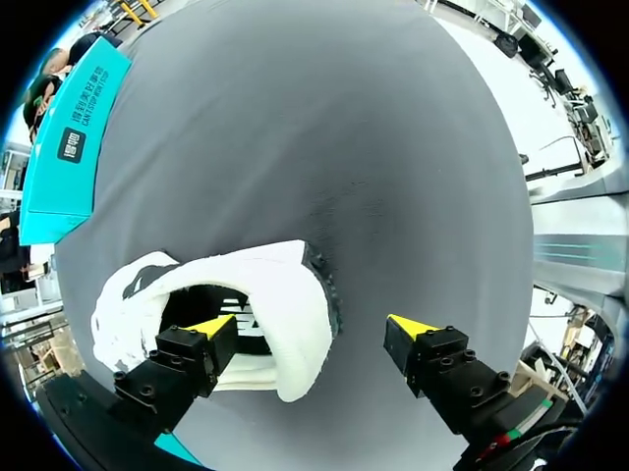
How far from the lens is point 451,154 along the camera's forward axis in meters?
0.17

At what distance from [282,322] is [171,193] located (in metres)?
0.19

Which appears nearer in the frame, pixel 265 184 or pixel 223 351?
pixel 223 351

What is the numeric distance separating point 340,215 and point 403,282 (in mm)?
84

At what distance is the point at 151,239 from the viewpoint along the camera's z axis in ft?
0.59

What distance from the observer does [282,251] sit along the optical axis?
14.8cm

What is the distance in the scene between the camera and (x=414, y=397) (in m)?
0.18

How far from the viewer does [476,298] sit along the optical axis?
174 mm

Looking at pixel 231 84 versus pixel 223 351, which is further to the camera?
pixel 231 84

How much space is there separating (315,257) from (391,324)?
0.09 metres

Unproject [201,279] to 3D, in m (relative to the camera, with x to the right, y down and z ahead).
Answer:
(-0.054, 0.019, 0.090)

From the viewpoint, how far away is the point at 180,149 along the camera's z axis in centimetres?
17.7

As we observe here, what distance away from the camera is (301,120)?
17.4cm

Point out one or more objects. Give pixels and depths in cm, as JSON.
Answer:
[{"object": "bench", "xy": [393, 146], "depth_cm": 17.3}, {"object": "shoe", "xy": [284, 314], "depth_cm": 7.9}]

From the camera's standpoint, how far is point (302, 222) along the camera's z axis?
6.92 inches

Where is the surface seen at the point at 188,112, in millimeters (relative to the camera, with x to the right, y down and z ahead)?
(-146, -150, 176)

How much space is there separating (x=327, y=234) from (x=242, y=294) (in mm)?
85
